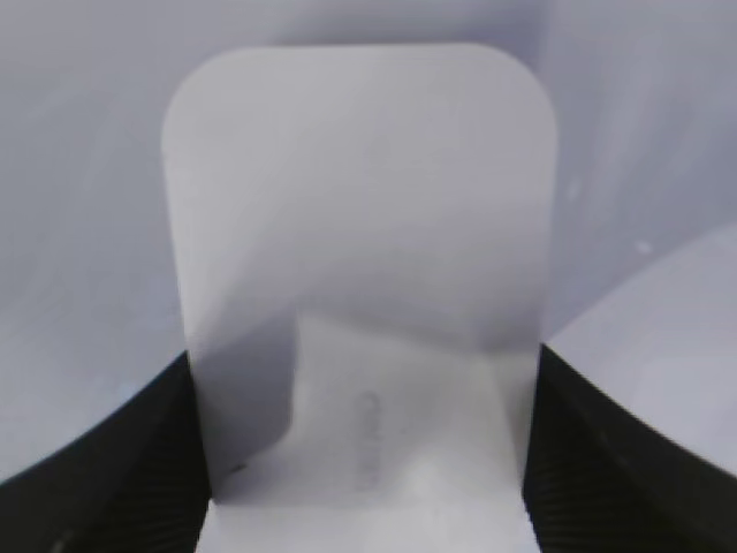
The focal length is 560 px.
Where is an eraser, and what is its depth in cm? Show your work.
Pixel: (356, 255)
Edge pixels: (181, 298), (544, 298)
Apparent size = 544 − 181 = 363 px
Physical size ≈ 6.1 cm
Depth = focal length × physical size / apparent size = 560 × 6.1 / 363 = 9.4 cm
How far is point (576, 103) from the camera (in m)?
0.120
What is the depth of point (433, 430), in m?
0.104
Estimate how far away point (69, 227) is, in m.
0.126
